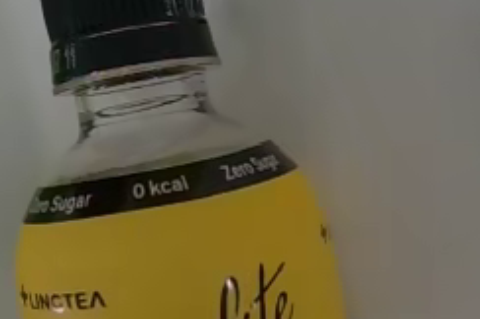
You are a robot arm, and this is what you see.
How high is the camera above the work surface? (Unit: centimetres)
17.7 cm
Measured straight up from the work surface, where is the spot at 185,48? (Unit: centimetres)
3.9 cm
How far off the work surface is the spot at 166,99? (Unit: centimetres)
3.9 cm
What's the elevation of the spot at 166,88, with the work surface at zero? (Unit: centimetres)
3.9 cm
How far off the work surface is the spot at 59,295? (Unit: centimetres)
6.2 cm
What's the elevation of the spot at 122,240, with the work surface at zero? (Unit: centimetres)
6.1 cm
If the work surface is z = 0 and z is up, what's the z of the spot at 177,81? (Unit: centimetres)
3.8 cm
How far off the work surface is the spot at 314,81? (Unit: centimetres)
0.0 cm
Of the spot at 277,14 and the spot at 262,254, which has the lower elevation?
the spot at 277,14
